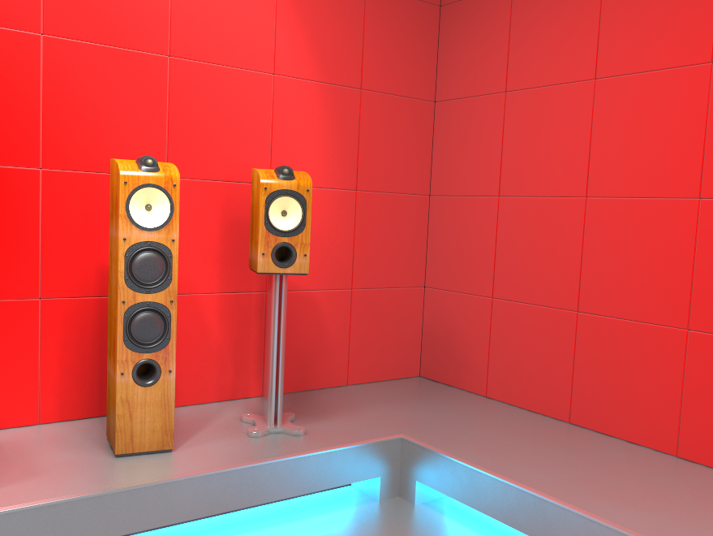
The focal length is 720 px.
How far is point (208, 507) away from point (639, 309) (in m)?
1.84

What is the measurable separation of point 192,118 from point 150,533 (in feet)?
5.50

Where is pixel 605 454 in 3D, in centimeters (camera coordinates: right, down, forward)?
(97, 72, 280)

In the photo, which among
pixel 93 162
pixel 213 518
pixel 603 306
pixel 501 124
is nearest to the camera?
pixel 213 518

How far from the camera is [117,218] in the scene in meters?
2.46

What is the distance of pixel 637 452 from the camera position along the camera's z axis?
284 centimetres

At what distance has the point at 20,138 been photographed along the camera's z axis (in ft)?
8.79

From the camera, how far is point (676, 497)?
2.39 meters

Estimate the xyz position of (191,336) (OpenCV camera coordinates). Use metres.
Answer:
(-0.73, 0.30, 3.16)

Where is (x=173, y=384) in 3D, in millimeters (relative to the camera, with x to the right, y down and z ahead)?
(-654, 416, 2551)

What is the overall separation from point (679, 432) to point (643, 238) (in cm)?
77

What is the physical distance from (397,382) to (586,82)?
176 cm

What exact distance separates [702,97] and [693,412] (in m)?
1.18

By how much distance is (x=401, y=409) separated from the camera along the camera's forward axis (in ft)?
10.8

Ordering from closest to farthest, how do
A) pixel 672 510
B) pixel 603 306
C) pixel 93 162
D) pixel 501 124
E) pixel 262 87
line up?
pixel 672 510 < pixel 93 162 < pixel 603 306 < pixel 262 87 < pixel 501 124

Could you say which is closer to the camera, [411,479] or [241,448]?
[241,448]

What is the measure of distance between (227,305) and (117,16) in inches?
50.6

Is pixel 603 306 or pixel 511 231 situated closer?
pixel 603 306

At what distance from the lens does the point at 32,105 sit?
2.70m

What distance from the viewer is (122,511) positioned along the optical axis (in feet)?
7.28

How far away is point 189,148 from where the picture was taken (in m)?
3.08

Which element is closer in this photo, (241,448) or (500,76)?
(241,448)

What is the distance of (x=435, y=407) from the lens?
3370 mm
